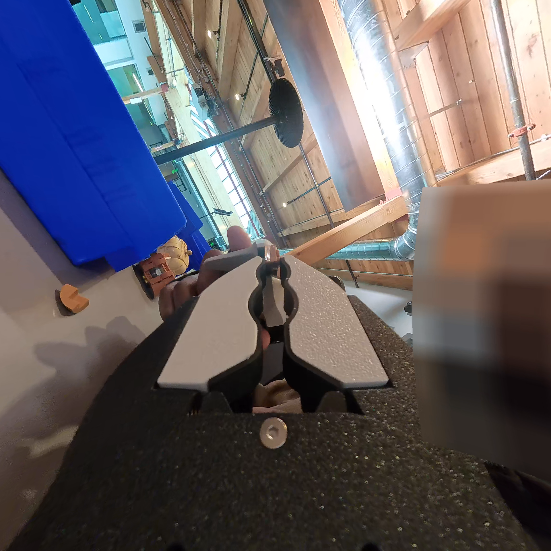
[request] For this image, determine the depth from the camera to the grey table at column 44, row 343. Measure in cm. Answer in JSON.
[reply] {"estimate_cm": 13.2}
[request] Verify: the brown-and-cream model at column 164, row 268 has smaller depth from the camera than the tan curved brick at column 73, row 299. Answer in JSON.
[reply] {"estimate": false}
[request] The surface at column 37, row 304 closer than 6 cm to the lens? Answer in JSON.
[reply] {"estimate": false}
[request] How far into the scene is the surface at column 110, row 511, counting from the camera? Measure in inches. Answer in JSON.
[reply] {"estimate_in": 1.6}
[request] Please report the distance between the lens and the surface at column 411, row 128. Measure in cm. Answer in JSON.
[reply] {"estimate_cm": 173.9}
